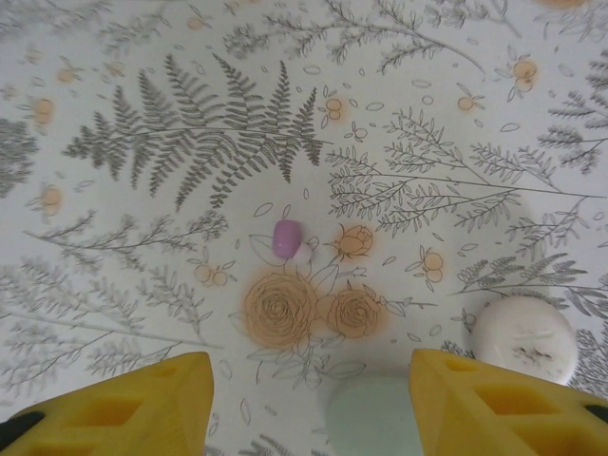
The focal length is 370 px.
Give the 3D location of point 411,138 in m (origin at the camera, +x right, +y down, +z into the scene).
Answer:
(0.062, -0.053, 0.220)

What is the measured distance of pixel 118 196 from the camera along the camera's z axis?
0.221m

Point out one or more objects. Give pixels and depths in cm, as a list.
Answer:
- pale green oval case (375, 417): 17.5 cm
- white round disc (524, 339): 17.9 cm
- pale bud (303, 253): 20.8 cm
- tiny lilac earbud (286, 238): 19.9 cm

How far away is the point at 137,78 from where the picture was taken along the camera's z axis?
0.765 feet

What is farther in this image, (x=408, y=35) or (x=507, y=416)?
(x=408, y=35)

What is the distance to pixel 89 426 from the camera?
0.060 metres

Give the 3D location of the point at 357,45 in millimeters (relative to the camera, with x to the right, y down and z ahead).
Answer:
(32, -114, 231)

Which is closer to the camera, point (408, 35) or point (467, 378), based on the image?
point (467, 378)

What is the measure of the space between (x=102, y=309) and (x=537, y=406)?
8.47 inches

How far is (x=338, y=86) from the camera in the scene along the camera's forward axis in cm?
22.7

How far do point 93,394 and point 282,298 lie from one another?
0.462 ft

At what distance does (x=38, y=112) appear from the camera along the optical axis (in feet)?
0.761

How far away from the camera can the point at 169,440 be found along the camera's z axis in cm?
6.7

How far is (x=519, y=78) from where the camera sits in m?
0.223

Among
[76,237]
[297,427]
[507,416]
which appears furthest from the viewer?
[76,237]

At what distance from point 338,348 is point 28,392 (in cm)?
17.5

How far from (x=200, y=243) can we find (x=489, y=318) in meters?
0.161

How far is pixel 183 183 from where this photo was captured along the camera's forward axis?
8.69 inches
